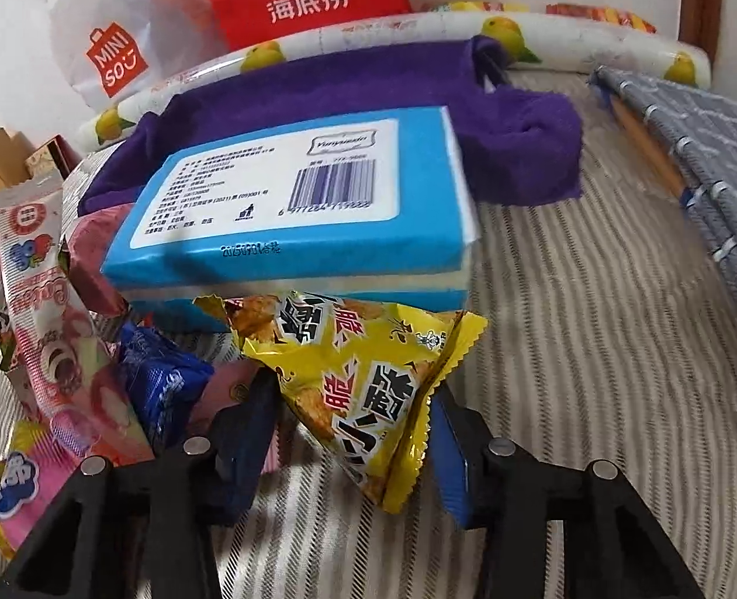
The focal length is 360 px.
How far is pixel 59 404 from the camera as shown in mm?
75

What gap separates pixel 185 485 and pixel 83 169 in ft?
1.767

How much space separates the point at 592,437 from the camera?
111 millimetres

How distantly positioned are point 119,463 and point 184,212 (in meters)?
0.101

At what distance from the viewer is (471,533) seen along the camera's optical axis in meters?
0.102

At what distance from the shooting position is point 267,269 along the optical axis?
12.3 centimetres

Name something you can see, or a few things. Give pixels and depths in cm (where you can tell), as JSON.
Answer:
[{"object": "grey checked cloth", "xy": [722, 215]}, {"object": "purple cloth", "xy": [401, 86], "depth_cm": 28.4}, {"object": "blue box", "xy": [296, 215], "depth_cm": 11.8}, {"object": "yellow bag", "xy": [372, 384], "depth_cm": 9.6}, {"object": "blue wrapper", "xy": [161, 384], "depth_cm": 9.7}, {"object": "pink lolly pack", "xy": [50, 320], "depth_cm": 7.8}]

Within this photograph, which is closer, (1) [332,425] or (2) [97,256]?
(1) [332,425]

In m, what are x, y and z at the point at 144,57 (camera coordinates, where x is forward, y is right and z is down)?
(0.311, -0.279, -0.304)

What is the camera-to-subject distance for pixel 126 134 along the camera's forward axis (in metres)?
0.374

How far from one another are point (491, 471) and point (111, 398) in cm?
10.7

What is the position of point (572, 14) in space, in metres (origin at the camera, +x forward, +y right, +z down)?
(0.298, 0.272, -0.361)

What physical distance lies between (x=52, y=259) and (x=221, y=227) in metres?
0.064

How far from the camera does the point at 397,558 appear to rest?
0.100 metres

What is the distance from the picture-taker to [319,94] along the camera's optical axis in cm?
30.5

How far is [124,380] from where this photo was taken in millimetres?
97

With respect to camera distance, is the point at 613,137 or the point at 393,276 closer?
the point at 393,276

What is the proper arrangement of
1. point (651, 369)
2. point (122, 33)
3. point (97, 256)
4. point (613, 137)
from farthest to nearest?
point (122, 33) > point (613, 137) > point (97, 256) > point (651, 369)
